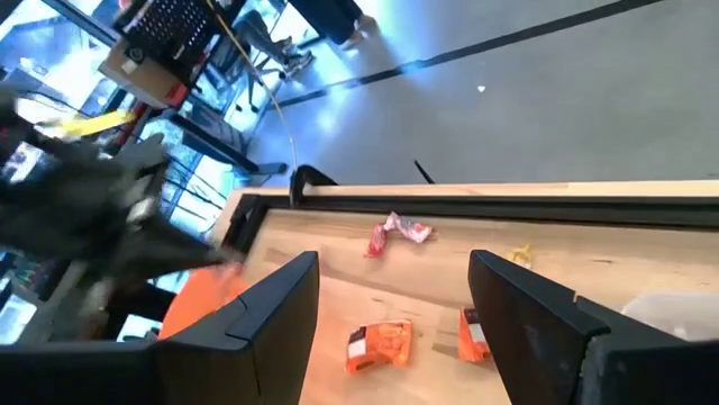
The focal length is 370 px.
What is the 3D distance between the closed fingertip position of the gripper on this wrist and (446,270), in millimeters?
290

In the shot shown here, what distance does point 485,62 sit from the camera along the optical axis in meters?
1.80

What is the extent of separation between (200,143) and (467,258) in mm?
2630

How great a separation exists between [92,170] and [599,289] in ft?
1.28

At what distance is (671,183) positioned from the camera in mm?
286

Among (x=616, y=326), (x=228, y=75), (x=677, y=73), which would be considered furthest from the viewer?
(x=228, y=75)

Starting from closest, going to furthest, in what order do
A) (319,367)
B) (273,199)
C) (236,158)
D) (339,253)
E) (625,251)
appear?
(625,251) < (319,367) < (339,253) < (273,199) < (236,158)

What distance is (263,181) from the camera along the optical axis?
264.6 cm

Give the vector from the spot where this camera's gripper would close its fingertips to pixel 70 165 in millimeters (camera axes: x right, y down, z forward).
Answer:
(-213, -45, 137)

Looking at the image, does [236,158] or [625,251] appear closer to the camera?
[625,251]

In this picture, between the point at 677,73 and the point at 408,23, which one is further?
the point at 408,23

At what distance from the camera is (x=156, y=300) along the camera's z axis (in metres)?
0.87

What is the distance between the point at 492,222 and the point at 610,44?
4.737 feet

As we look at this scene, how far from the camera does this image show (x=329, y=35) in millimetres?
2976

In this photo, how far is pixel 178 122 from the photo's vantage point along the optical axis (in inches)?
94.25

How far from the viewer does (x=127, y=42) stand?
192.2cm

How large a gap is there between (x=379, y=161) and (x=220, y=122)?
68.57 inches

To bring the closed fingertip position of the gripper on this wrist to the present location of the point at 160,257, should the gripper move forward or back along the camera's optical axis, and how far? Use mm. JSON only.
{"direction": "forward", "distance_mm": 185}

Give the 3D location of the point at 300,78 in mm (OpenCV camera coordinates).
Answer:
(-578, -1077, 3125)

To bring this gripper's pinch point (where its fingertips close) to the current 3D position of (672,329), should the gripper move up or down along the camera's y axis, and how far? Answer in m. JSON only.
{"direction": "down", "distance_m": 0.066}

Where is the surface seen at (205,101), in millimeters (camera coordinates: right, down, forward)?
(-1383, -868, 3089)

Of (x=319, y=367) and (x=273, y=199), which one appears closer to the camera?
(x=319, y=367)

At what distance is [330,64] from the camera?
2.90 m

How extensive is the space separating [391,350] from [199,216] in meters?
2.85

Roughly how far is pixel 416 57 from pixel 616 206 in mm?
2104

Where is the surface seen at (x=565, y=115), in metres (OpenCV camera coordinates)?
(0.745, -0.336, 1.374)

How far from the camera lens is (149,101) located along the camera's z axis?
2068mm
